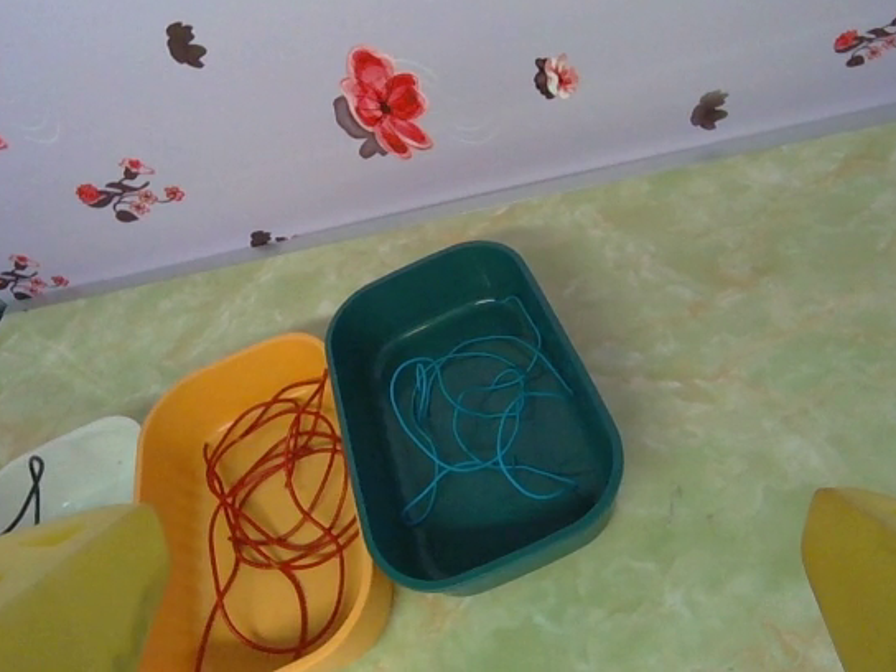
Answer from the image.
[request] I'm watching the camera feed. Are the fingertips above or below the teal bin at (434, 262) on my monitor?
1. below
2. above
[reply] 1
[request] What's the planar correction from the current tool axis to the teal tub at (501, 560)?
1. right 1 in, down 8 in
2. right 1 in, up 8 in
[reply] 1
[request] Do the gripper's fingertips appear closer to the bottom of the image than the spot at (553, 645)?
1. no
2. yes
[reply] 1
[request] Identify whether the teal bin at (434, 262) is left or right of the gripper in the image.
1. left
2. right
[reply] 1
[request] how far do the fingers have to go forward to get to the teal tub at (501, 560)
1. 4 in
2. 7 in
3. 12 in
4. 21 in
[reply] 2
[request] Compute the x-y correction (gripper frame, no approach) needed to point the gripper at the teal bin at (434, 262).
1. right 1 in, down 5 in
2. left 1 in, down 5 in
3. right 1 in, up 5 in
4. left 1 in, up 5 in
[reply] 2
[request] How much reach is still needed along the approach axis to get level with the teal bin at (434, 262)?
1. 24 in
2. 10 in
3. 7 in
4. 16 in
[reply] 4
